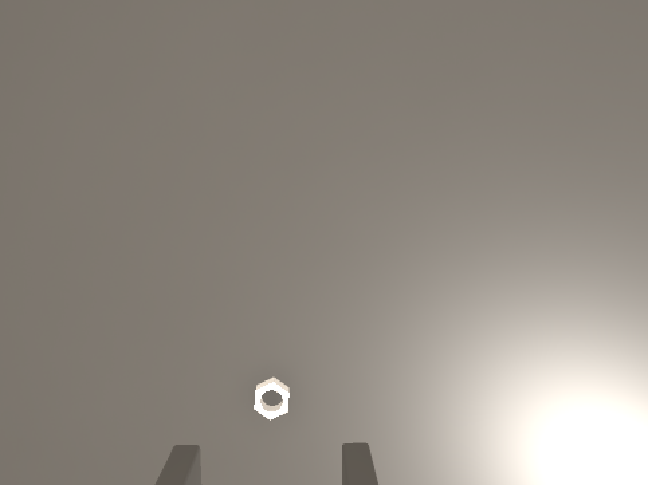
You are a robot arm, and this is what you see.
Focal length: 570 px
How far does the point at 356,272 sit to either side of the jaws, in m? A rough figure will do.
From here, 0.03 m to the right.

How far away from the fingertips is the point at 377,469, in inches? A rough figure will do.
Approximately 3 in.

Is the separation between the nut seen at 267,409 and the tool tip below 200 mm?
Yes.

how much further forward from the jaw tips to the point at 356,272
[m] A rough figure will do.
0.07 m along the approach axis.

